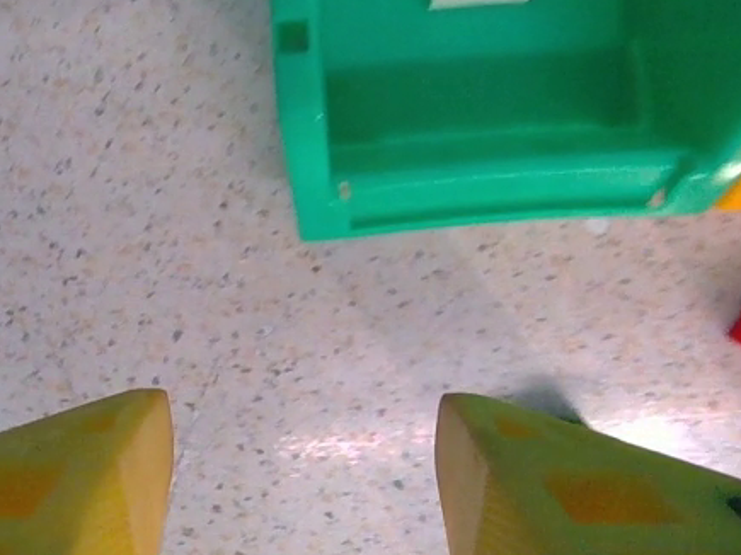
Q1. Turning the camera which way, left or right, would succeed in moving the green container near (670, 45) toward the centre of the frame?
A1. right

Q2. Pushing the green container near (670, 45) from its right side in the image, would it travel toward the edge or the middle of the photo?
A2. the middle

